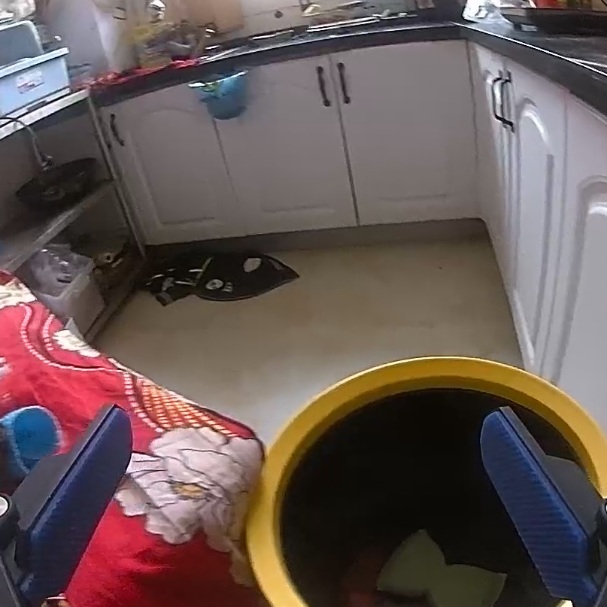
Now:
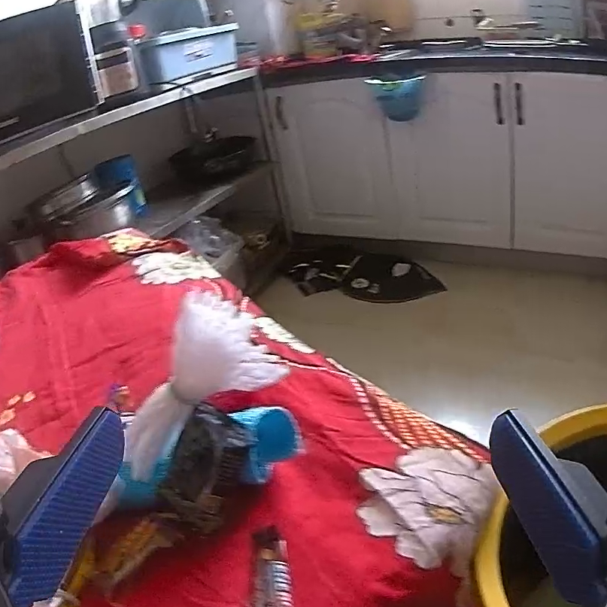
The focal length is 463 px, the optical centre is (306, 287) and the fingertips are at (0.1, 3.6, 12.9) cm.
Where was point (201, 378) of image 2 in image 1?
out of view
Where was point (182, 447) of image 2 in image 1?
out of view
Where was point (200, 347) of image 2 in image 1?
out of view
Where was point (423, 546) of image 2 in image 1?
[169, 522]
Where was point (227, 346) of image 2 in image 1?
out of view
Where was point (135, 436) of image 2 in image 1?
out of view
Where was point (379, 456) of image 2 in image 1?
[136, 441]
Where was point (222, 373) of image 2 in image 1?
out of view
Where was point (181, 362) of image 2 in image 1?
out of view
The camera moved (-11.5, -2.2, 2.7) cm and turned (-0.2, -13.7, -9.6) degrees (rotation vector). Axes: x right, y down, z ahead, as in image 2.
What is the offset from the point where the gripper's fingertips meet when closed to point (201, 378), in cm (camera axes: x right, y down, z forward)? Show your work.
In image 1: out of view, so can't triangulate
Depth ≈ 24.8 cm
Right of the camera ≈ -5.9 cm
Down from the camera ≈ 5.0 cm
From the fingertips = (right, down, depth) - fingertips = (-5.9, 5.0, 24.8) - (0.1, 3.6, 12.9) = (-6.0, 1.4, 11.9) cm
If I closed now, would that point be between the fingertips? no
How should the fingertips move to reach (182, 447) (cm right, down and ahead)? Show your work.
In image 1: out of view, so can't triangulate
Depth ≈ 26.7 cm
Right of the camera ≈ -7.7 cm
Down from the camera ≈ 9.9 cm
From the fingertips = (right, down, depth) - fingertips = (-7.7, 9.9, 26.7) - (0.1, 3.6, 12.9) = (-7.8, 6.3, 13.8) cm
If I closed now, would that point be between the fingertips? no
